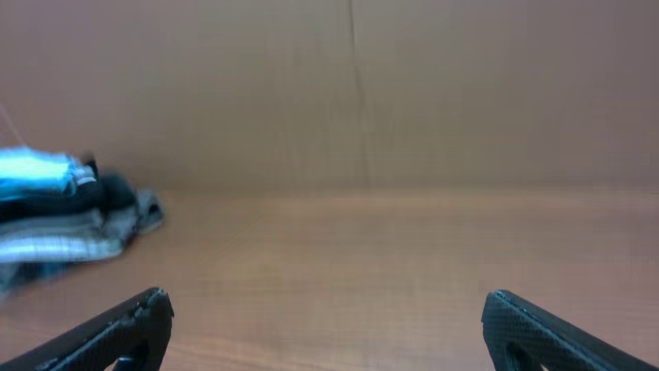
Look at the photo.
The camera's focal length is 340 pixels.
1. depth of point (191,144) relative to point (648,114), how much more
Around 18.9 centimeters deeper.
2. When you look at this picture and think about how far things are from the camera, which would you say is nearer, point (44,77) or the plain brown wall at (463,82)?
The plain brown wall at (463,82), by the look of it.
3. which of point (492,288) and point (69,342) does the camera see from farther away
Point (492,288).
